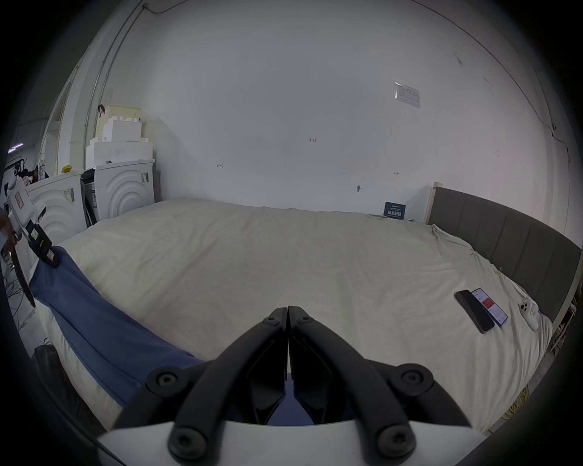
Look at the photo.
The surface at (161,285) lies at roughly 0.309 m from the camera.
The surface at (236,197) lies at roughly 1.187 m from the camera.
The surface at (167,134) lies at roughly 1.040 m from the camera.
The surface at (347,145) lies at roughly 1.004 m from the camera.
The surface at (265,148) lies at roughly 1.056 m from the camera.
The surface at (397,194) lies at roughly 1.076 m from the camera.
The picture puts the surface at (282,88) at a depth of 0.891 m.
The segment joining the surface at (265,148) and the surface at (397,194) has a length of 0.981 m.
